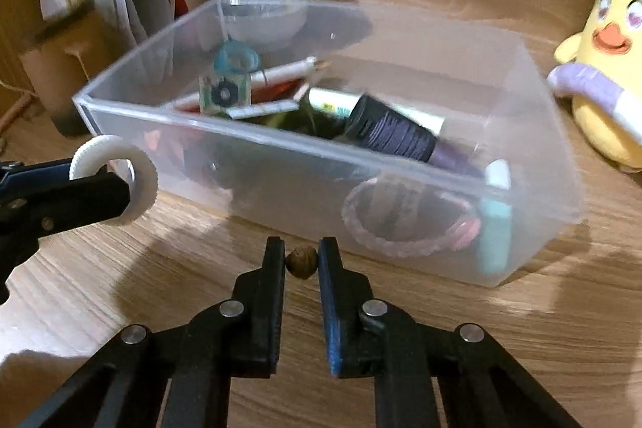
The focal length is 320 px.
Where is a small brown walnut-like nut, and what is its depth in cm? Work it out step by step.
Position in the image: (301, 263)
Edges: (301, 246), (301, 279)
Size in pixels = 279 - 246 = 33 px
True size: about 1.3 cm
Distance = focal length * true size / size in pixels = 320 * 1.3 / 33 = 12.6 cm
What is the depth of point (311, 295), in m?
0.147
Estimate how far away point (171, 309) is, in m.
0.144
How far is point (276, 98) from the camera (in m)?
0.220
